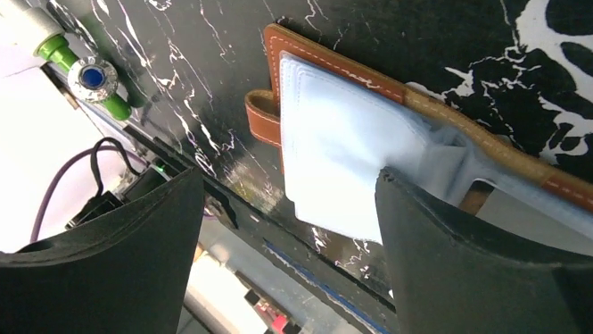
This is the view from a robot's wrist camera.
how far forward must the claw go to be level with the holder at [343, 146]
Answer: To be level with the holder at [343, 146], the gripper must still advance 0.6 cm.
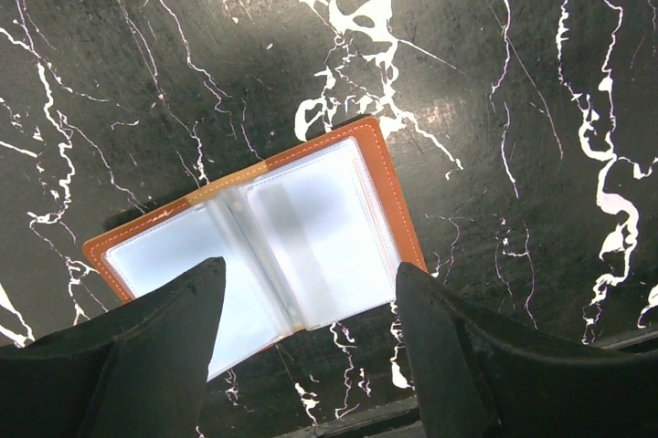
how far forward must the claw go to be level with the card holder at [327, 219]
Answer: To be level with the card holder at [327, 219], the gripper must still advance 4.7 cm.
